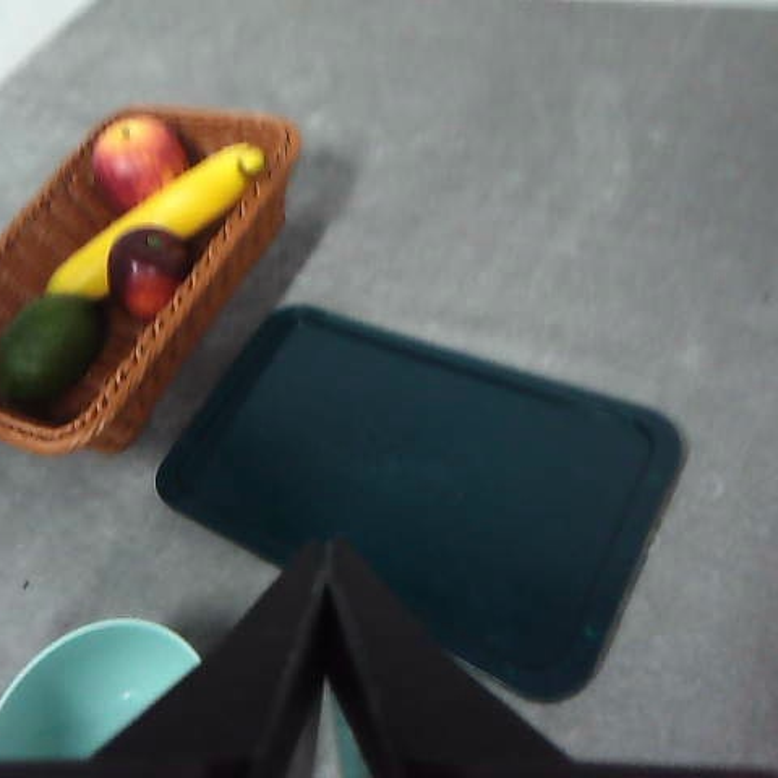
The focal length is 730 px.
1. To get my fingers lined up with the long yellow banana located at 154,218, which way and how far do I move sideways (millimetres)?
Left: 118 mm.
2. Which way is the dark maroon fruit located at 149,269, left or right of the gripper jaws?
Left.
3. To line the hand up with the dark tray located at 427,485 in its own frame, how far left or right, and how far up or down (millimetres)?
Right: 56 mm, then down: 124 mm.
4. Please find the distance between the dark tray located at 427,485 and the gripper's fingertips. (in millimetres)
~285 mm.
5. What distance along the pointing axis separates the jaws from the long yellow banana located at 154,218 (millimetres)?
~413 mm.
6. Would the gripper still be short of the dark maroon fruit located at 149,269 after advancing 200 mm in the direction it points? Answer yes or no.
Yes.
